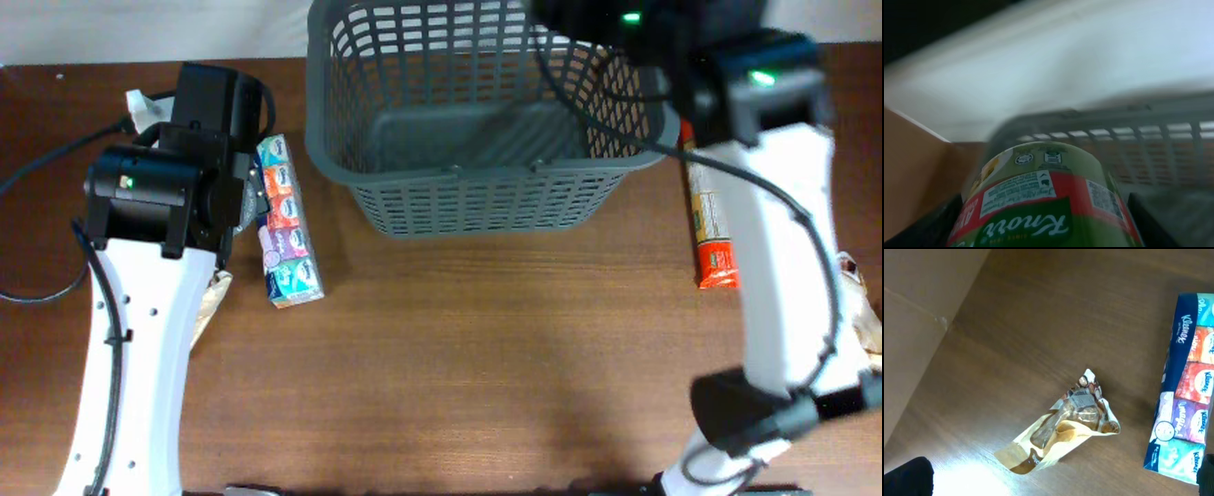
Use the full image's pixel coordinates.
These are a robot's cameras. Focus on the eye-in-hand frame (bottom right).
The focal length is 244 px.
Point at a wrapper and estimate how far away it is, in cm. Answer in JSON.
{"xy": [1064, 425], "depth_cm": 39.3}
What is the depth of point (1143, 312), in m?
0.432
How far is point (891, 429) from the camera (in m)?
0.566
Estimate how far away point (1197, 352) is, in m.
0.336
